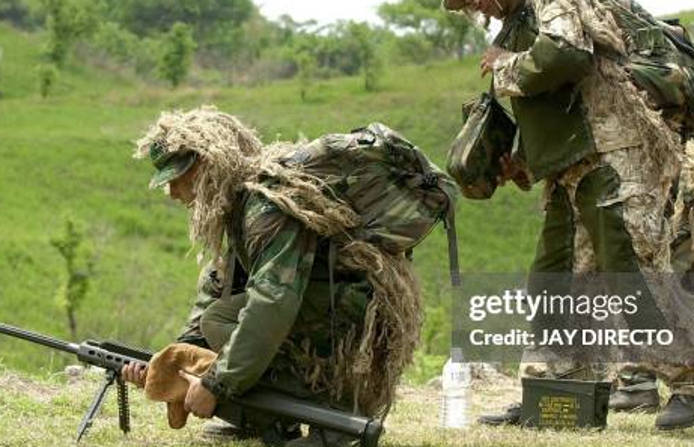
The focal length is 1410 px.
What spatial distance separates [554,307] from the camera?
742 centimetres

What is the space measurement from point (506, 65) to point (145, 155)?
1.84 meters

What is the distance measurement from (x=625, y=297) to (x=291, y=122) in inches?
1580

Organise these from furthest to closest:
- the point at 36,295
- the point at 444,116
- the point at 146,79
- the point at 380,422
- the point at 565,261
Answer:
the point at 146,79, the point at 444,116, the point at 36,295, the point at 565,261, the point at 380,422

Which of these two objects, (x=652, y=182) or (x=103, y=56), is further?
(x=103, y=56)

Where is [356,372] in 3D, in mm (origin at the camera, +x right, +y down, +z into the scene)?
(39, 642, 6076)

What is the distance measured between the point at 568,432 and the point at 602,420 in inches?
9.0

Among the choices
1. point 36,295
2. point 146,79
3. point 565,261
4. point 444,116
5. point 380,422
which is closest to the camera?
point 380,422

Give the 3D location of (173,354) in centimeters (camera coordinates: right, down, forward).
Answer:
(-73, 55, 599)

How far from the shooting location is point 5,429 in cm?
648

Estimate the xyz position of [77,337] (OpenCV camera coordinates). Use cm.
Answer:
(-583, 247, 3060)

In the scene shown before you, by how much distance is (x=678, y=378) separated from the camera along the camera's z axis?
22.8 feet

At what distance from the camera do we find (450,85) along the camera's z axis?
5199 cm

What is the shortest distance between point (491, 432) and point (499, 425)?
0.41 m

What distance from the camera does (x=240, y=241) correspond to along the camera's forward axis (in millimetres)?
6204

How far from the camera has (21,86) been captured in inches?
2407

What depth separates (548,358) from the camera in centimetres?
747

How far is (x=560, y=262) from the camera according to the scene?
24.1ft

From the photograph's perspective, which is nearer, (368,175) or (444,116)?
(368,175)

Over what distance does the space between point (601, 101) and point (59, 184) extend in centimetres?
3736

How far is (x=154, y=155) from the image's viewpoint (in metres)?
6.18

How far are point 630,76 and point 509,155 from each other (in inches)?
35.6

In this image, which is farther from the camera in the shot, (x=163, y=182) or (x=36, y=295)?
(x=36, y=295)
